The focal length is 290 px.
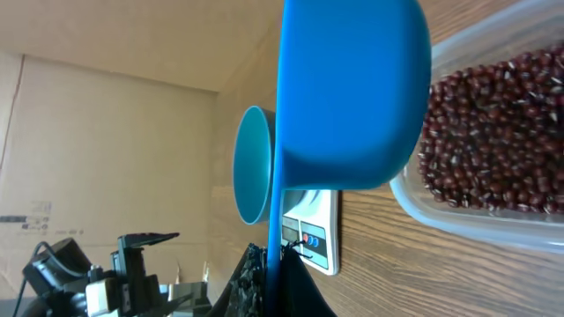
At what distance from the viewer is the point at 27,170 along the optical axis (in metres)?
0.922

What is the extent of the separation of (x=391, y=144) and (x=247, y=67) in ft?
2.602

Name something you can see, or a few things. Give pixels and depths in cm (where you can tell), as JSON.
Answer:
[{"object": "scoop", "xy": [353, 88], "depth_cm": 8.9}, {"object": "scale", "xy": [318, 238], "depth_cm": 38.3}, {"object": "clear tub", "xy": [477, 219]}]

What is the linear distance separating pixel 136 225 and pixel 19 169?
15.75 inches

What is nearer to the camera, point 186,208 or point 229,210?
point 229,210

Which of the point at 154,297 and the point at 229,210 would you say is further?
the point at 229,210

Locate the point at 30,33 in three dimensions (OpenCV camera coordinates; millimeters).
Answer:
(-643, -321, 731)

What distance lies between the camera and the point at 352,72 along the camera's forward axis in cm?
8.9

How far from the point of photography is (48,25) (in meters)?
0.703

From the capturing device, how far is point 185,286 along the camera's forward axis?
1.123 metres

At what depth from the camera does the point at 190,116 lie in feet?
3.879

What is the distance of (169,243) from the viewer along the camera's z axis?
1.107 meters

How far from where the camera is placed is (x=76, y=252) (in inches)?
17.52

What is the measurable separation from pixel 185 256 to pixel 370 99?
118.8cm

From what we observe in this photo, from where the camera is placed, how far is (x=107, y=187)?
102.5cm

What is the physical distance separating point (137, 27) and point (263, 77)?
346 mm

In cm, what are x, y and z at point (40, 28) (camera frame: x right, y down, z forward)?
(-59.9, -32.3, 71.1)
